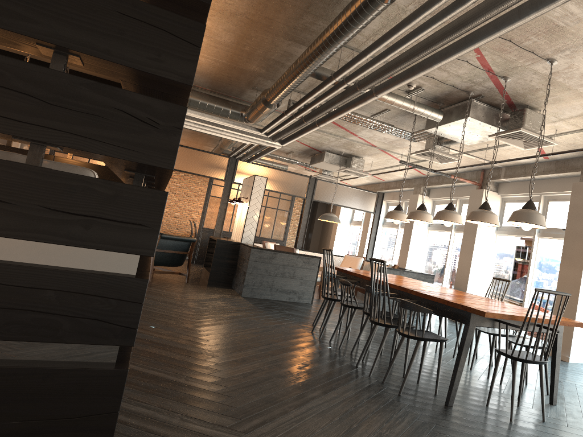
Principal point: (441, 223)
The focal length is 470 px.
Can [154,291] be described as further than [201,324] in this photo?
Yes

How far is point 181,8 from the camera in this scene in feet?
7.33

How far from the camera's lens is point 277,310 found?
22.6 feet

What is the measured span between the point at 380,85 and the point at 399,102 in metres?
0.79

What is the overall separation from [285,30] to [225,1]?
1.91 feet

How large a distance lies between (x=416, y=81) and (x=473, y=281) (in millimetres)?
4843

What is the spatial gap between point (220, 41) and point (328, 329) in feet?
12.0

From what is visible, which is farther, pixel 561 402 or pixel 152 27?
pixel 561 402

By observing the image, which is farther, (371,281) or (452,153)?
(452,153)

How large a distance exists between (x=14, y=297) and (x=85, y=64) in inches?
39.9

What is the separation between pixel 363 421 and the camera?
3.06 metres

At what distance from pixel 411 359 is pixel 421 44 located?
252 cm

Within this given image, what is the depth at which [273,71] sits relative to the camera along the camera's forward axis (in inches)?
235

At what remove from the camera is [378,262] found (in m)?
4.33

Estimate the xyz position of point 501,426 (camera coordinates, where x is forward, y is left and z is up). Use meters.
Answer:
(3.45, -0.44, -1.48)

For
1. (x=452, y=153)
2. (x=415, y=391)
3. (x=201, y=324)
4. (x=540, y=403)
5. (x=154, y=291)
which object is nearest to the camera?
(x=415, y=391)

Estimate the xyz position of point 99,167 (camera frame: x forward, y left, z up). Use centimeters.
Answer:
(613, 443, 73)

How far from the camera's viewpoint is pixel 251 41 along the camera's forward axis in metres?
5.12

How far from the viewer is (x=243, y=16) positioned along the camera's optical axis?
4564 mm

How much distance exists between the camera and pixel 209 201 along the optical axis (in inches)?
478

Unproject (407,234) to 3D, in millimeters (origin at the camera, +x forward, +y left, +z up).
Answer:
(11919, 864, -274)

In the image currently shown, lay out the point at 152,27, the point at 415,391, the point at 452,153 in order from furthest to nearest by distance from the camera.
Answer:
the point at 452,153 → the point at 415,391 → the point at 152,27

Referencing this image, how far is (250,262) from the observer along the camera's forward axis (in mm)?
7721
